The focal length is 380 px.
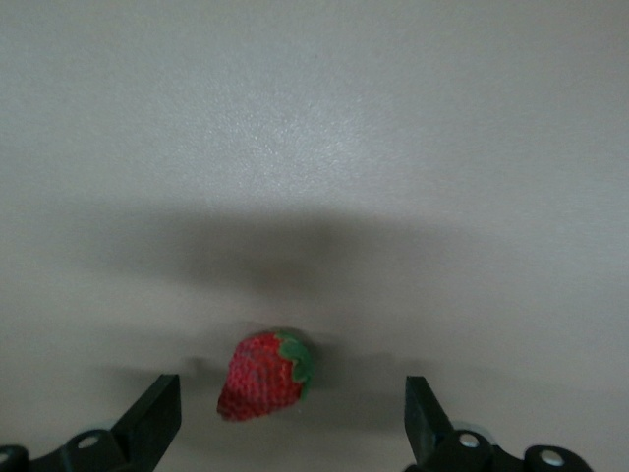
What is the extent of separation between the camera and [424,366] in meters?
0.166

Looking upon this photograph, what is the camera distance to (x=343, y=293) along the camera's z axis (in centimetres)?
16.0

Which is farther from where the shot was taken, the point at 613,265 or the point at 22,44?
the point at 613,265

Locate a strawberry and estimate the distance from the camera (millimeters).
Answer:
[263, 376], 149 millimeters

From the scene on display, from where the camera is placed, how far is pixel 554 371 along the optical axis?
0.169 m

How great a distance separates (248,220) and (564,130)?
13.5 cm

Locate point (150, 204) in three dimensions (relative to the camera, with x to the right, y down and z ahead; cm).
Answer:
(-6.7, -1.4, 15.2)

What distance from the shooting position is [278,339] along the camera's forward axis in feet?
0.514

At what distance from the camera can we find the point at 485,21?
14.8cm

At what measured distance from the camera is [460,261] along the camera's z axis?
16.0 centimetres

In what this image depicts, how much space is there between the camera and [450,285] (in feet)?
0.529

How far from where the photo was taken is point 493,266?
0.161 m

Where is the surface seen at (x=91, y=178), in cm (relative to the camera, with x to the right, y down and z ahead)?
(-8.9, -2.4, 14.9)

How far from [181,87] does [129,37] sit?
26 mm

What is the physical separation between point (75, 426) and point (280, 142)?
0.488 feet

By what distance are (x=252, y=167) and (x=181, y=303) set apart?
0.063 meters

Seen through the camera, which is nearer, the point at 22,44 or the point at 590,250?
the point at 22,44
